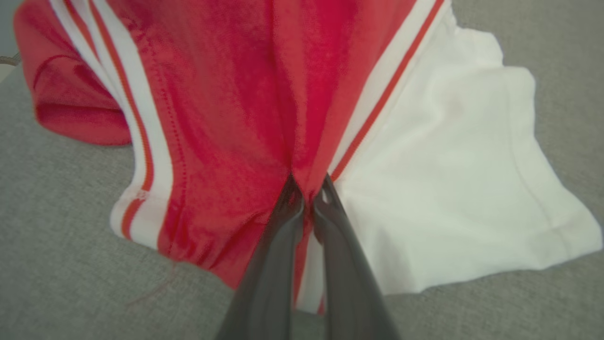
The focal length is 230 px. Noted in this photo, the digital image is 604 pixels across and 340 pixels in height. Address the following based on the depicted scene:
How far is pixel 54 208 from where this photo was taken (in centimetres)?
10.2

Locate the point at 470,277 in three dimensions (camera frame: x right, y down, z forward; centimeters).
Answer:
(7.0, 4.8, 9.3)

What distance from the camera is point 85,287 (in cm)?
9.2

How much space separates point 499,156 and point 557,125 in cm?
4.0

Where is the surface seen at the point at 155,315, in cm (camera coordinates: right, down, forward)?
(-5.9, 6.2, 9.0)

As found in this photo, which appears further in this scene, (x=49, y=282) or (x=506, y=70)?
(x=506, y=70)

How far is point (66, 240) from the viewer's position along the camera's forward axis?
9.8 cm

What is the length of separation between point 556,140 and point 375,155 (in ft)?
0.32

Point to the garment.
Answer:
[222, 117]

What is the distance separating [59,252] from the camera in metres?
0.10

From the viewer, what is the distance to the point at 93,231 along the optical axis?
9.8cm

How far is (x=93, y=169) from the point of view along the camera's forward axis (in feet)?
0.35

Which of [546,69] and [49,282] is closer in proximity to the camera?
[49,282]

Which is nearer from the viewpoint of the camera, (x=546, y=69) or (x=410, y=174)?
(x=410, y=174)

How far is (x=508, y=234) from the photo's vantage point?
100mm

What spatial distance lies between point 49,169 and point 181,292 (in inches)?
3.60

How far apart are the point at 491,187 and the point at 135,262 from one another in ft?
0.54

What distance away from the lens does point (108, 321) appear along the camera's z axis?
89 mm
